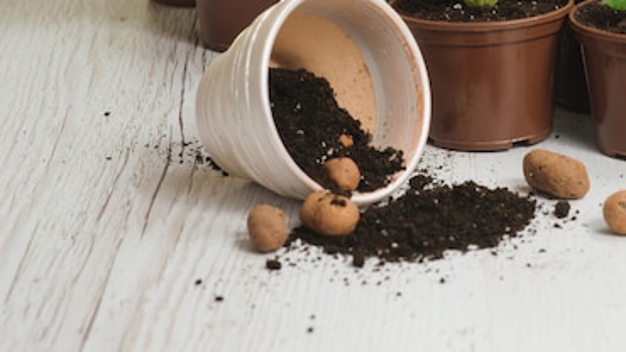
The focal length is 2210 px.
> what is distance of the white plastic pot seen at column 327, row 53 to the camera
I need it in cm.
104.4
